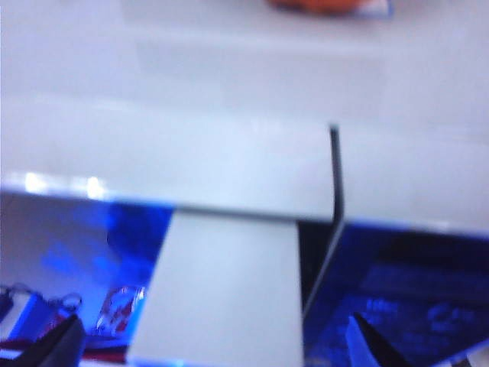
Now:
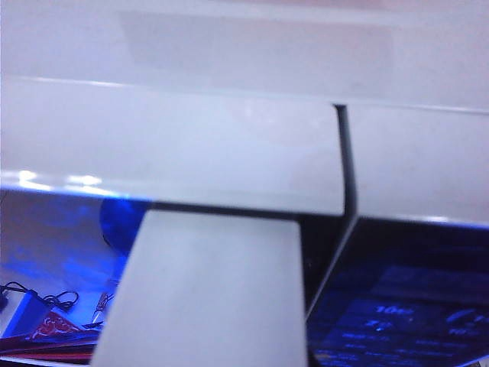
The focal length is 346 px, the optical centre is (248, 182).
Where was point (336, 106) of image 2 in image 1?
[329, 129]
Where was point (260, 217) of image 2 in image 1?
[267, 218]
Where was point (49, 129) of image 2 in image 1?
[99, 146]
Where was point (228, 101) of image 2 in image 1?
[242, 124]
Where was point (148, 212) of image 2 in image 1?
[177, 213]
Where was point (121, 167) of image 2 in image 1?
[157, 177]
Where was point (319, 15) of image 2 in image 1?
[318, 50]
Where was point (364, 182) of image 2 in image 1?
[349, 191]
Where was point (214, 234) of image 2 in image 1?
[230, 231]
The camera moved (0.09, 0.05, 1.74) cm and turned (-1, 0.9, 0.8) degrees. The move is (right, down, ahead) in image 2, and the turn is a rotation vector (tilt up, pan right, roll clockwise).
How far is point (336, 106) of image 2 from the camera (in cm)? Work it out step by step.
Match in image 1: (329, 129)
Lens distortion: small
Corrected for the turn = (329, 129) rotated by (1, -0.9, -0.8) degrees = (323, 122)
Parallax in y = 122 − 106 = 16 px
Pixels from centre = 122 − 182 = -60 px
Depth = (focal length × move down − pixels from centre × move ahead) / parallax = (346 × 0.05 − (-60) × 1.74) / 16 = (17.3 − (-104.4)) / 16 = 121.7 / 16 = 7.6 cm
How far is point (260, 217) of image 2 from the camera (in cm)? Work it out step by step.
Match in image 1: (267, 218)
Lens distortion: small
Corrected for the turn = (267, 218) rotated by (1, -0.9, -0.8) degrees = (262, 212)
Parallax in y = 212 − 217 = -5 px, too small to triangulate
Depth ≈ 6.6 cm
